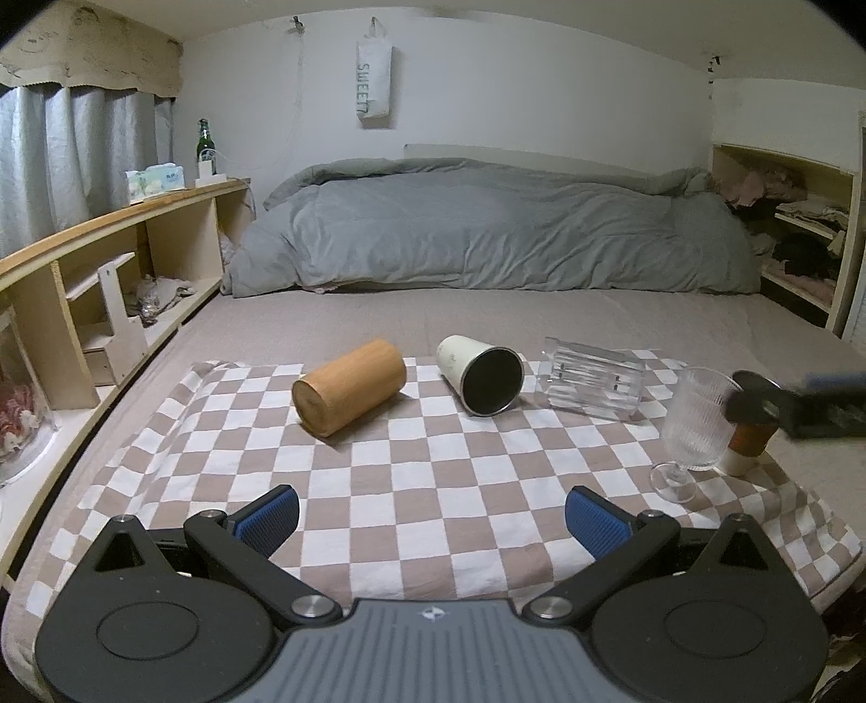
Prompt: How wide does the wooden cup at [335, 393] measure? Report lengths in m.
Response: 0.065

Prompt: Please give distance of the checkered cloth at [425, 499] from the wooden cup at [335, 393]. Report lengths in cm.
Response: 14.2

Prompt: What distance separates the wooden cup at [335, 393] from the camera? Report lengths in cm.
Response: 40.6

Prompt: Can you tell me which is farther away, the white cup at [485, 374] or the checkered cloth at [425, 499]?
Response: white cup

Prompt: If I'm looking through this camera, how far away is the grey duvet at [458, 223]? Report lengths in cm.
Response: 108.5

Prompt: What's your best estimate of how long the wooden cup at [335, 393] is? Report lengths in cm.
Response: 13.4

